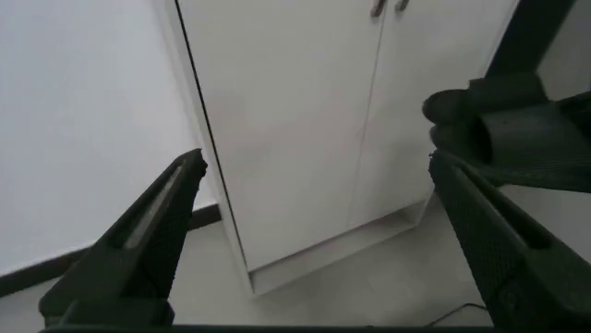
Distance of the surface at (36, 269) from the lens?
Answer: 59.5cm
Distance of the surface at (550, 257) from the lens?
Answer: 7.5cm
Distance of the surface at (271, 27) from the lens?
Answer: 28.1cm
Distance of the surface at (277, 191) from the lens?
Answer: 43.6cm
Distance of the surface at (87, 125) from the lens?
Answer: 48.4cm
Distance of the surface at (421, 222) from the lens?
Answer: 78.7cm
